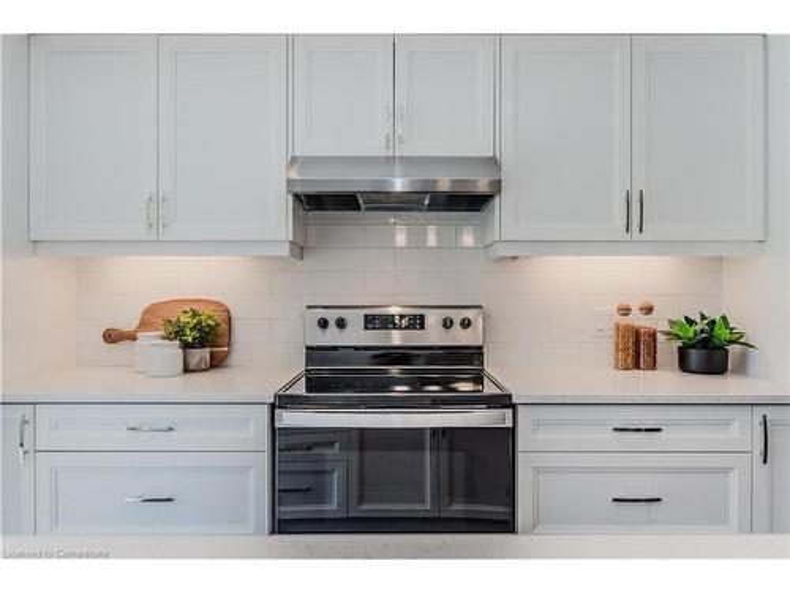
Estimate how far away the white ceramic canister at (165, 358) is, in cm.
250.6
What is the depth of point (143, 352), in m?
2.586
